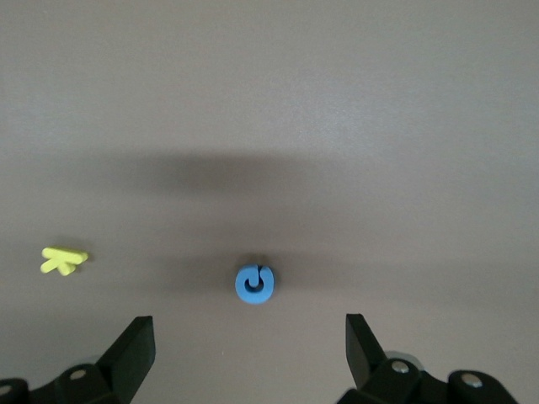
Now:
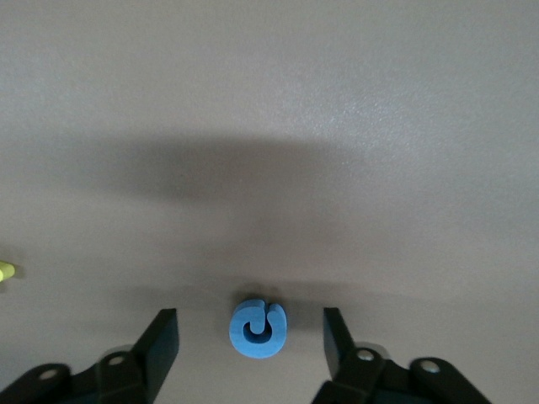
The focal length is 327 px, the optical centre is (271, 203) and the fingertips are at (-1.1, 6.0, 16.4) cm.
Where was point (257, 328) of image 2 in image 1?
[253, 283]
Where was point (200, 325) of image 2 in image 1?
[213, 280]
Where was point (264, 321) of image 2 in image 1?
[258, 277]
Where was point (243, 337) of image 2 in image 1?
[245, 290]
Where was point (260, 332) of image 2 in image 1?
[256, 285]
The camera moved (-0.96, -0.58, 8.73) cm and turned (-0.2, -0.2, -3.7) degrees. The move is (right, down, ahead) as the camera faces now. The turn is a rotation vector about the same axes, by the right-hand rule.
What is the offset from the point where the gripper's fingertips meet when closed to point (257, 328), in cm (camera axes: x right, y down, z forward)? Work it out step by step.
Same point in image 1: (253, 283)
Lens distortion: small
Corrected for the turn = (253, 283) rotated by (0.2, 0.2, 3.7) degrees = (249, 280)
Disparity in y = 280 - 328 = -48 px
Pixels from centre = 280 - 203 = 77 px
Depth = (focal length × move down - pixels from centre × move ahead) / disparity = (327 × (-0.58) - 77 × 8.73) / (-48) = (-189.66 - 672.21) / (-48) = -861.87 / (-48) = 18.0 cm
Right of the camera = (x - centre x) × depth / focal length = (257 - 271) × 18.0 / 327 = -0.8 cm
Down from the camera = (y - centre y) × depth / focal length = (328 - 203) × 18.0 / 327 = 6.9 cm
From the fingertips = (right, down, depth) - fingertips = (-0.8, 6.9, 18.0) - (-1.1, 6.0, 16.4) = (0.3, 0.9, 1.6) cm
Between the fingers? maybe
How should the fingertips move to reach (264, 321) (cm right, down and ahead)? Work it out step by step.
Same point in image 1: (258, 277)
Lens distortion: small
Corrected for the turn = (258, 277) rotated by (0.2, 0.2, 3.7) degrees = (254, 275)
Disparity in y = 275 - 321 = -46 px
Pixels from centre = 275 - 203 = 72 px
Depth = (focal length × move down - pixels from centre × move ahead) / disparity = (327 × (-0.58) - 72 × 8.73) / (-46) = (-189.66 - 628.56) / (-46) = -818.22 / (-46) = 17.8 cm
Right of the camera = (x - centre x) × depth / focal length = (264 - 271) × 17.8 / 327 = -0.4 cm
Down from the camera = (y - centre y) × depth / focal length = (321 - 203) × 17.8 / 327 = 6.4 cm
From the fingertips = (right, down, depth) - fingertips = (-0.4, 6.4, 17.8) - (-1.1, 6.0, 16.4) = (0.7, 0.4, 1.4) cm
Between the fingers? maybe
